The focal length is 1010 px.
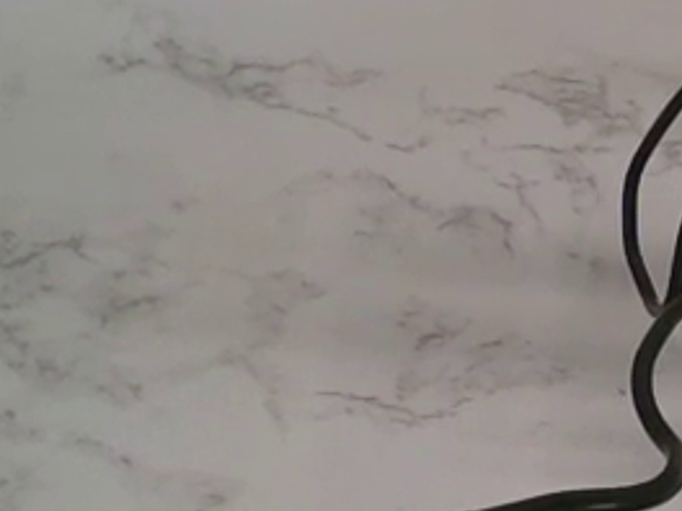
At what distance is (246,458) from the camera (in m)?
0.32

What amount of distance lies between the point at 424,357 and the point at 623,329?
0.214 ft

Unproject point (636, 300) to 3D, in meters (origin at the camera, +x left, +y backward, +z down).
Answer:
(-0.096, -0.320, 0.014)

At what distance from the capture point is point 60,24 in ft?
1.28

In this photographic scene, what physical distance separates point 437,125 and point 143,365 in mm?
127

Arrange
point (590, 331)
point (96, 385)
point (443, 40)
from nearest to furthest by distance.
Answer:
point (590, 331) < point (96, 385) < point (443, 40)

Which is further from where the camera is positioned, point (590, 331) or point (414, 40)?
point (414, 40)

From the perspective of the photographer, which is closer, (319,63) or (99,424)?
(99,424)

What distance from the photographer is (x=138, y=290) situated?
0.35m

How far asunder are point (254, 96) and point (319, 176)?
0.04 metres

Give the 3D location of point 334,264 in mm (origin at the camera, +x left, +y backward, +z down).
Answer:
(1, -342, 3)

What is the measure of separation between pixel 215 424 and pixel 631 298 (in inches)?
5.53

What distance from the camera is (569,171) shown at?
0.34 m

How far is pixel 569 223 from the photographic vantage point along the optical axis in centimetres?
33.3

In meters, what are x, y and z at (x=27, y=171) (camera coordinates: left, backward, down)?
(0.105, -0.371, -0.027)

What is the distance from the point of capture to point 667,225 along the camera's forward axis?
1.073 ft

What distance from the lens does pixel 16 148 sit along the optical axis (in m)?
0.38

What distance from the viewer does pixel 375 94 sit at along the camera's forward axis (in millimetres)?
361

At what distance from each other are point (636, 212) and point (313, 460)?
0.439 feet

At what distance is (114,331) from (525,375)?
0.444ft

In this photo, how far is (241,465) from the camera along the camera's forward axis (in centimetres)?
32.4

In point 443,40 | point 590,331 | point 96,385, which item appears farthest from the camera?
point 443,40

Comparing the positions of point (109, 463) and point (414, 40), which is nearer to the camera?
point (109, 463)
